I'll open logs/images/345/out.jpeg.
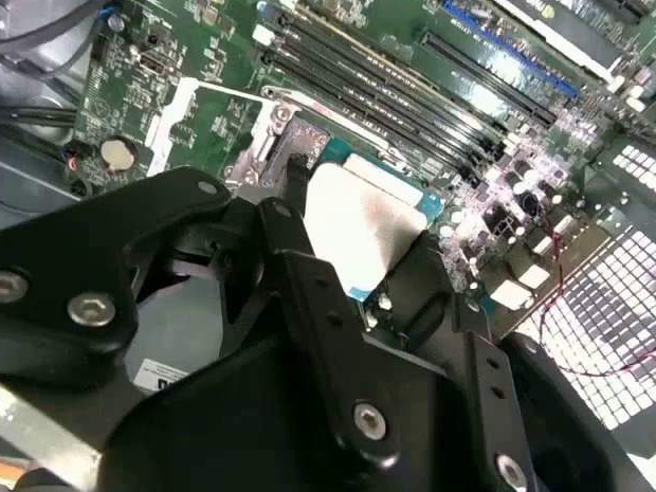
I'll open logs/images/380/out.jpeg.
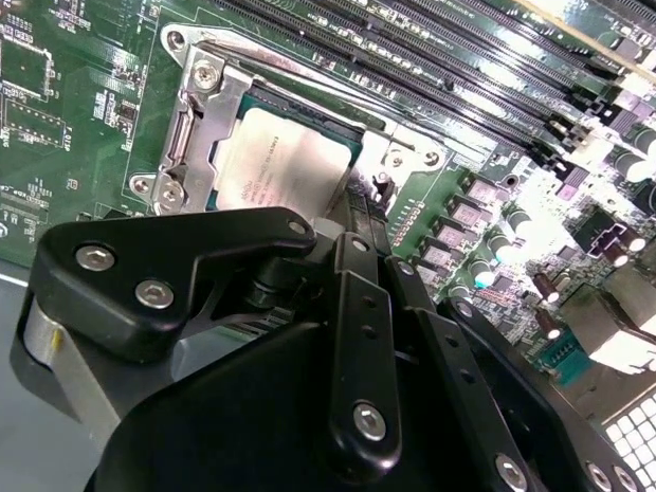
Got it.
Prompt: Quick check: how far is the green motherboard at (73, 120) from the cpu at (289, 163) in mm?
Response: 79

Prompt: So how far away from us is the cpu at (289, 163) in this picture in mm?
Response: 145

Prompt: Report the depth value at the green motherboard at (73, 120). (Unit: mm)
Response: 147

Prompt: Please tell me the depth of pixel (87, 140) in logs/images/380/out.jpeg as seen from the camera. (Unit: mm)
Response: 151

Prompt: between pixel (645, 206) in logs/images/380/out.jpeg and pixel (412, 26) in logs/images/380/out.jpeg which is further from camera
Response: pixel (645, 206) in logs/images/380/out.jpeg

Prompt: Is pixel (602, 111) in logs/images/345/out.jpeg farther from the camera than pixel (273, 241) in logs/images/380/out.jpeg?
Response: yes

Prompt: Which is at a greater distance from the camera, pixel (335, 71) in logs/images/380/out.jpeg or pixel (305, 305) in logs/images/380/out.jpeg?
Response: pixel (335, 71) in logs/images/380/out.jpeg

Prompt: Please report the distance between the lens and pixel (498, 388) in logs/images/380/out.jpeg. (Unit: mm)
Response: 101

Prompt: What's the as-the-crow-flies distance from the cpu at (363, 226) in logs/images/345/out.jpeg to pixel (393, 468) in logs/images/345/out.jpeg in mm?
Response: 90

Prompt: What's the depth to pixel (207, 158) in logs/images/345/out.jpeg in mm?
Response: 330

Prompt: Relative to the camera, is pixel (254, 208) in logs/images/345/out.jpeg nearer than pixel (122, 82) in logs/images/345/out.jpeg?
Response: yes

